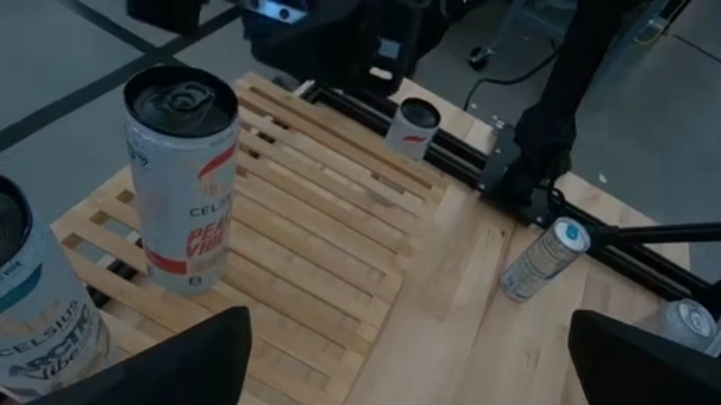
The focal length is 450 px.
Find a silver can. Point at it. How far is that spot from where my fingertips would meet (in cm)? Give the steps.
Where the fingertips would meet: pixel (423, 335), depth ≈ 11.0 cm
Silver can: pixel (556, 249), depth ≈ 56.7 cm
Forward = object depth - fingertip depth = 56.7 - 11.0 = 45.7 cm
Right of the fingertips ≈ 21.0 cm
Down from the fingertips ≈ -2.7 cm
Distance = sqrt(forward^2 + right^2 + down^2) = sqrt(45.7^2 + 21.0^2 + (-2.7)^2) = 50.4 cm
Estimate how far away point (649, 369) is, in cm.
8.2
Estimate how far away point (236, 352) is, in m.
0.10
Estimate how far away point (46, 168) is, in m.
1.47
